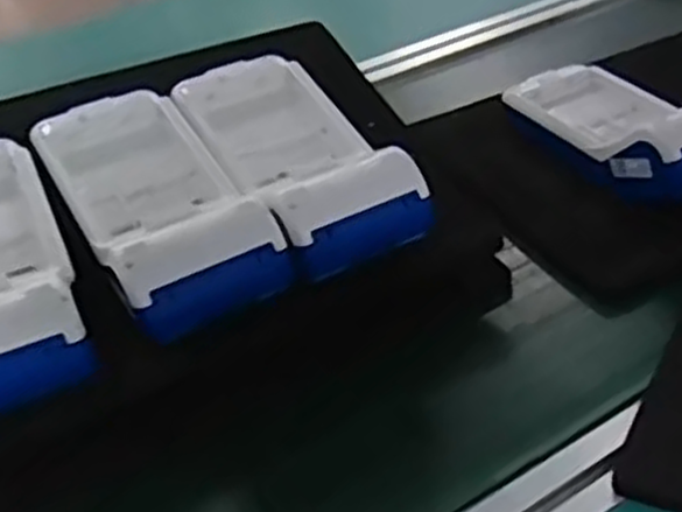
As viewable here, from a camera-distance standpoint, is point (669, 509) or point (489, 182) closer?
point (669, 509)

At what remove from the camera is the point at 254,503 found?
1.488 ft

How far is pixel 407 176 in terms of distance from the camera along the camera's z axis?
1.529 ft

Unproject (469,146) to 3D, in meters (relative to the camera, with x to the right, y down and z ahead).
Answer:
(0.093, -0.079, 0.635)

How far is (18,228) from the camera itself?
0.506 meters

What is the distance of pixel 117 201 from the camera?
51.7 centimetres

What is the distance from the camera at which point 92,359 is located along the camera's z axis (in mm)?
422

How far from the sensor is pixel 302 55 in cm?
59.2

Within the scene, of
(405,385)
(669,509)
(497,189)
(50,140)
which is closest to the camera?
(669,509)

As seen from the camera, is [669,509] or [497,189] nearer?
[669,509]

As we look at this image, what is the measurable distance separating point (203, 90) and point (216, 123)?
30mm

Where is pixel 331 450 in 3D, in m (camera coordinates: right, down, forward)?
(-0.004, 0.102, 0.465)

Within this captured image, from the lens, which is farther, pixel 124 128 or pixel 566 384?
pixel 124 128

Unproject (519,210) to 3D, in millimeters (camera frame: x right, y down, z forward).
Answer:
(120, -31, 584)

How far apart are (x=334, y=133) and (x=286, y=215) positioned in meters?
0.111

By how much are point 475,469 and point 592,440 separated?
0.199 feet

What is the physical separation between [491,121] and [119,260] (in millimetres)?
323

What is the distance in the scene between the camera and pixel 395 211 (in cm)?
46.0

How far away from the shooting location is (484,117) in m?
0.654

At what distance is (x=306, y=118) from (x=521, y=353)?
0.644 ft

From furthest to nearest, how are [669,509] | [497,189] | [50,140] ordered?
1. [497,189]
2. [50,140]
3. [669,509]

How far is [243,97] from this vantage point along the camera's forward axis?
570 millimetres

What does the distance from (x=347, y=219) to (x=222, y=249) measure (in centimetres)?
6.3
